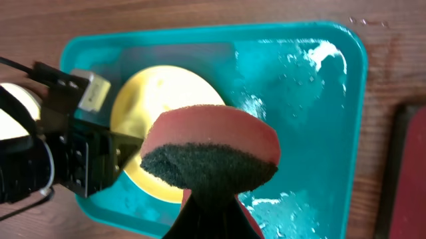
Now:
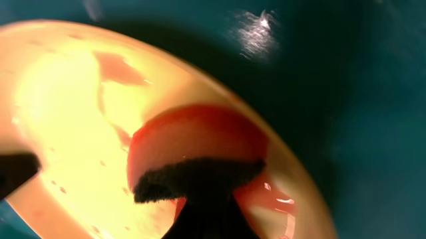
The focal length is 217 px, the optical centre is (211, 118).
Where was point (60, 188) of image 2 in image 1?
hidden
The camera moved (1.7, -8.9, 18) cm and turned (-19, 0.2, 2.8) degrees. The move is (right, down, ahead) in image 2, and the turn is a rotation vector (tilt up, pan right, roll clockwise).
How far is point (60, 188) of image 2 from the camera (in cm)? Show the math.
Same point in image 1: hidden, so can't triangulate
Estimated depth: about 14.8 cm
